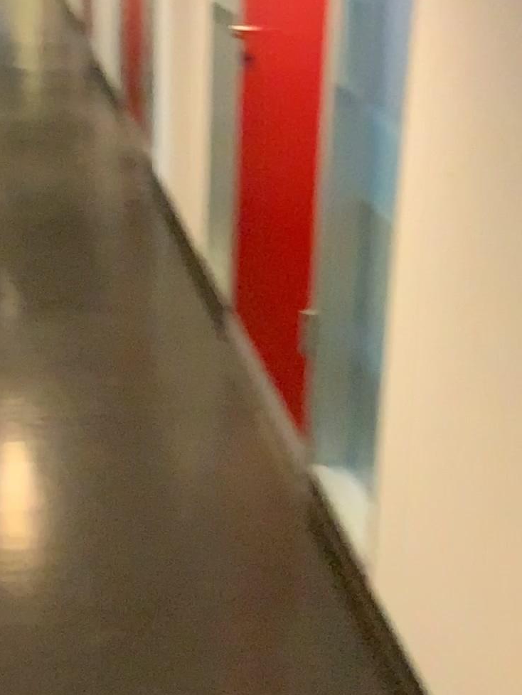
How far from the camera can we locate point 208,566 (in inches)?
105

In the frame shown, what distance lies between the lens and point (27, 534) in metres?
2.74

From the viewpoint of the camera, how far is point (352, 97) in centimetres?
255

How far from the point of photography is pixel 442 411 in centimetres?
208

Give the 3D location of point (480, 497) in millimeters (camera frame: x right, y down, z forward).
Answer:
(365, 248, 1942)

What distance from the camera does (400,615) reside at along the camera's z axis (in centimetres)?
238

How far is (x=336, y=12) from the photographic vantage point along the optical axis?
8.19 feet

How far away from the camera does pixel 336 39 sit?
2.52 m

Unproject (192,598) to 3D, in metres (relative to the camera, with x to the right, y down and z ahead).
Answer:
(-0.15, 0.55, 2.55)

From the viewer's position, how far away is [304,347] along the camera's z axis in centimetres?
295

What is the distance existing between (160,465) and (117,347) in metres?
0.76

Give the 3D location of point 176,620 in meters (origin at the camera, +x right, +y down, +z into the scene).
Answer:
(-0.18, 0.58, 2.47)

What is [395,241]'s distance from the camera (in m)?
2.24
